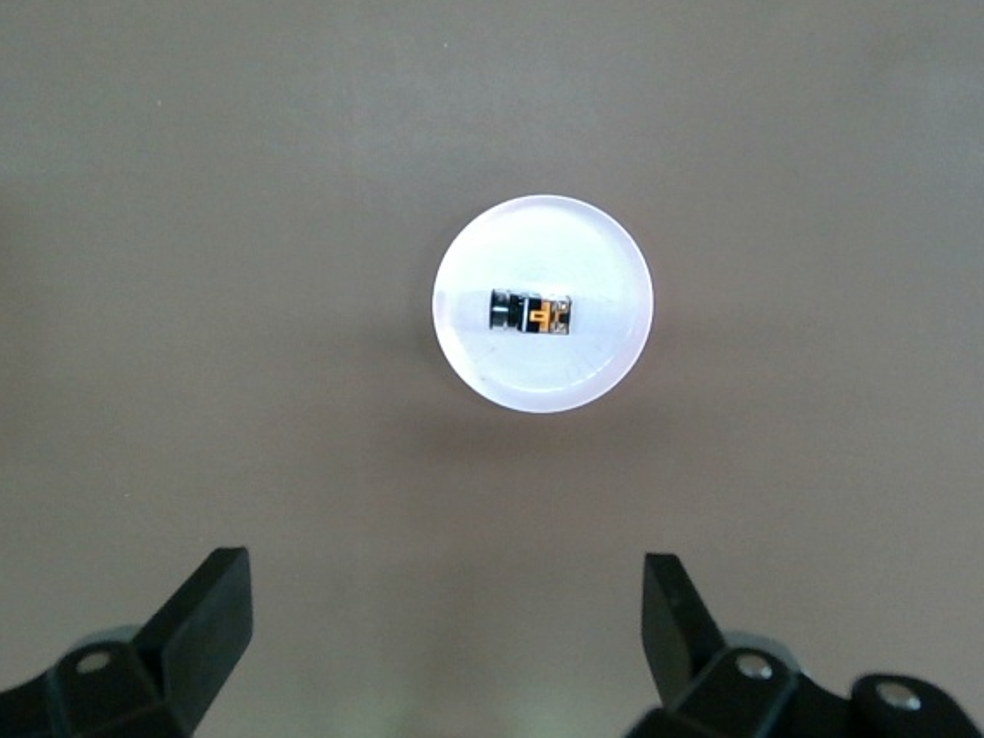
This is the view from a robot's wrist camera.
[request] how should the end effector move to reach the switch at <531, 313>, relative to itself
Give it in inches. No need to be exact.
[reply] Looks like 2 inches right, 1 inch up and 16 inches forward.
